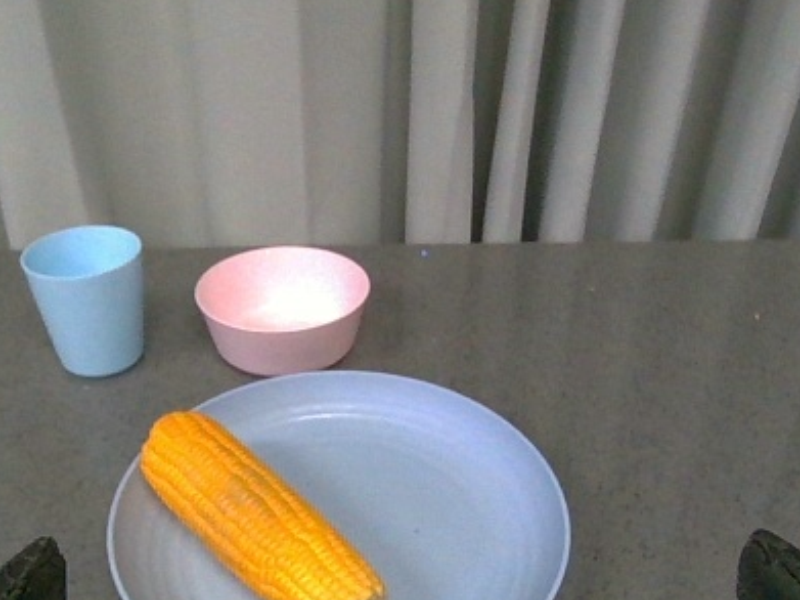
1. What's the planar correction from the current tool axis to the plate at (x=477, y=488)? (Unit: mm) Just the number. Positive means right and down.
[70, 206]
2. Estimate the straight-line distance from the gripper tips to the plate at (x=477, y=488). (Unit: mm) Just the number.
353
